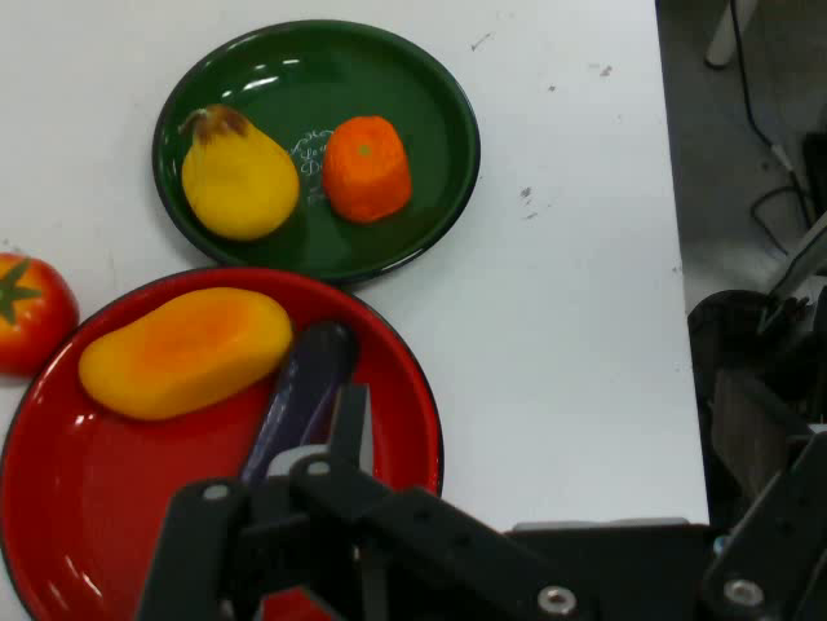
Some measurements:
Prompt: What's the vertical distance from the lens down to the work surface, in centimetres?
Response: About 46.9 centimetres

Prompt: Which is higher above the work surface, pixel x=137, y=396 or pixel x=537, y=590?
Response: Pixel x=537, y=590

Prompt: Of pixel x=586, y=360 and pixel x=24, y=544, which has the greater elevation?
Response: Pixel x=24, y=544

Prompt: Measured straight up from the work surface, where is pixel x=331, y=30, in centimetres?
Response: About 2.6 centimetres

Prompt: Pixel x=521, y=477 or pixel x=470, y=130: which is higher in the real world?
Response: Pixel x=470, y=130

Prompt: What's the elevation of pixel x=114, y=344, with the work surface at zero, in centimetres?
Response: About 5.0 centimetres

